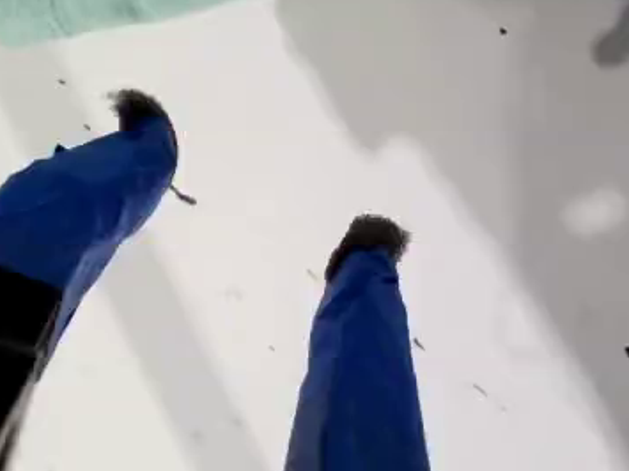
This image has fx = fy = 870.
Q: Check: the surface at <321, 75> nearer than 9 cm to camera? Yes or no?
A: No
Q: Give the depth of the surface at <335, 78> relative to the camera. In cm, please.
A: 18.6 cm from the camera.
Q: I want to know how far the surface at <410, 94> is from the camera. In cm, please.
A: It's 18.0 cm away.
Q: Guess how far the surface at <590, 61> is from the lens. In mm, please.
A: About 160 mm.
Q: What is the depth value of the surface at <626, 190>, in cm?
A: The depth is 16.8 cm.
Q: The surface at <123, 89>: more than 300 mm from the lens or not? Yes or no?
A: No
